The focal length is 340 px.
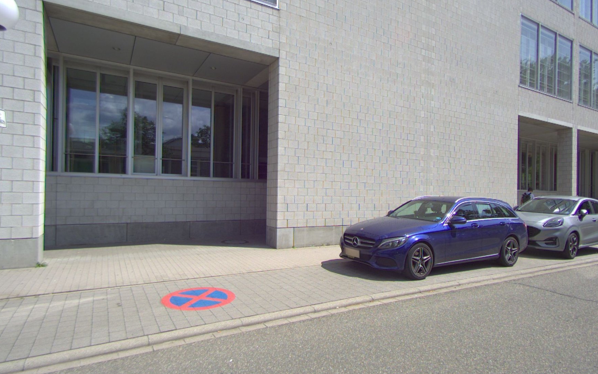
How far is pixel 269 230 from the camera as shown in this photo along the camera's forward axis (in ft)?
28.9

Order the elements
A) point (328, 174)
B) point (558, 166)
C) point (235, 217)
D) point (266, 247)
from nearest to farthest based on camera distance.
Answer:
point (266, 247) → point (328, 174) → point (235, 217) → point (558, 166)

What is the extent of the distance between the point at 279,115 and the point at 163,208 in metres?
4.29

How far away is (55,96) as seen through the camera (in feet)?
27.6

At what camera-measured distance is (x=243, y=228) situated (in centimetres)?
1096

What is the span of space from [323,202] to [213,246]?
10.5 ft

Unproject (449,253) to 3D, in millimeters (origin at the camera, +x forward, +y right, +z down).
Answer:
(6419, 2859, 1219)

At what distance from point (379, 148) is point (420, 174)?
78.6 inches

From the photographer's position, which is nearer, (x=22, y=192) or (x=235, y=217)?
(x=22, y=192)

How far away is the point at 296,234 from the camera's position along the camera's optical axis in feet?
29.4

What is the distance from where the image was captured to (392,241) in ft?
19.9

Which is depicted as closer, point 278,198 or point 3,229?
point 3,229

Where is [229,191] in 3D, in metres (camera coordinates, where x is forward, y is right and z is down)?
(10.71, -2.22, 0.13)

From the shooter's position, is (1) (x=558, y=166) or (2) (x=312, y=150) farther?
(1) (x=558, y=166)

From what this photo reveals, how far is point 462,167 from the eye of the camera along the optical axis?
41.3ft

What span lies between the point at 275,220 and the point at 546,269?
19.6ft

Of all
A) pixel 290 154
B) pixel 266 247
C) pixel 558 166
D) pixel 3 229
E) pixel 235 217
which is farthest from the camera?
pixel 558 166

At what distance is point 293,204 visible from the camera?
8.87 m

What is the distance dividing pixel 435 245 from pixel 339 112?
15.7 feet

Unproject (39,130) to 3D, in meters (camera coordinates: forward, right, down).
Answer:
(6.50, -5.05, -1.05)

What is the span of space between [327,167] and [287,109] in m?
1.89

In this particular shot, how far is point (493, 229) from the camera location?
7.14 meters

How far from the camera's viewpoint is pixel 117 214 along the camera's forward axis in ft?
29.9
